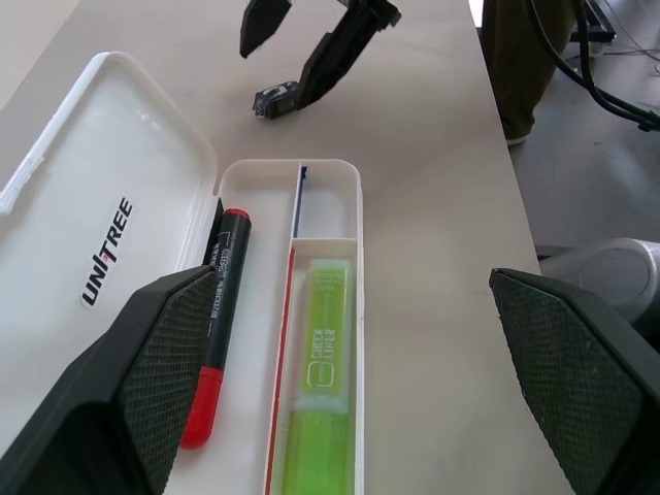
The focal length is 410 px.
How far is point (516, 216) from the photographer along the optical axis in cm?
23.1

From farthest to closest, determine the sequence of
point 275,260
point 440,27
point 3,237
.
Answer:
point 440,27 → point 275,260 → point 3,237

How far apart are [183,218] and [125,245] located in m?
0.048

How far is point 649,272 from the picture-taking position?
338mm

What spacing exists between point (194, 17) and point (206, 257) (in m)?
0.277

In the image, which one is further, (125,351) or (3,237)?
(3,237)

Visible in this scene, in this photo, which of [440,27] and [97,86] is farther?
[440,27]

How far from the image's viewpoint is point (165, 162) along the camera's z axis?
0.675 feet

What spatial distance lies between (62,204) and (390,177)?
17.1 cm

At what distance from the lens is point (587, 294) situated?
7.5 cm

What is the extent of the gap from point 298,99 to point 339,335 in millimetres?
172

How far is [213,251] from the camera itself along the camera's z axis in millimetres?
215

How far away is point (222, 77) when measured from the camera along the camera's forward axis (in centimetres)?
31.7

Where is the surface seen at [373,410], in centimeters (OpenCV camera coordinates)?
(1.9, 7.1, 17.7)

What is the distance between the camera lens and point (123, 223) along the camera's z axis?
0.562 ft

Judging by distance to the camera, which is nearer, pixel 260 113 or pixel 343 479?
pixel 343 479

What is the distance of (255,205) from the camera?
0.244 meters

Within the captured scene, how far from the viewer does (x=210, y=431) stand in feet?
0.569

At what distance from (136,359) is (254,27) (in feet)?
0.936

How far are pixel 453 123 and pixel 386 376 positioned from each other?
0.586 ft

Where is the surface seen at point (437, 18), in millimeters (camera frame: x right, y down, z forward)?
(92, -197, 342)

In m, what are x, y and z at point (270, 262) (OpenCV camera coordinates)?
(-0.032, 0.007, 0.222)

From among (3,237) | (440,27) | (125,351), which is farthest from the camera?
(440,27)
